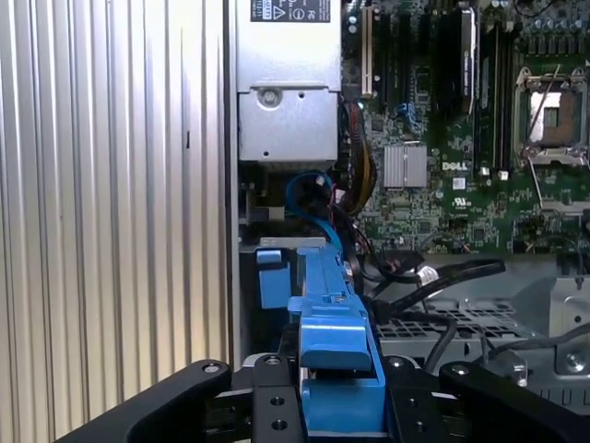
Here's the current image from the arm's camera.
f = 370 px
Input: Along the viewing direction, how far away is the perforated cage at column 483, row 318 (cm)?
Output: about 36.2 cm
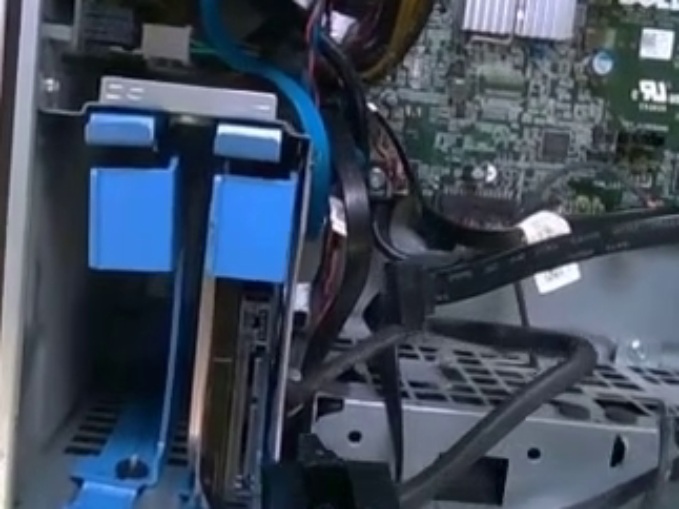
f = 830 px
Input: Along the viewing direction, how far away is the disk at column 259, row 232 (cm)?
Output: about 20.9 cm
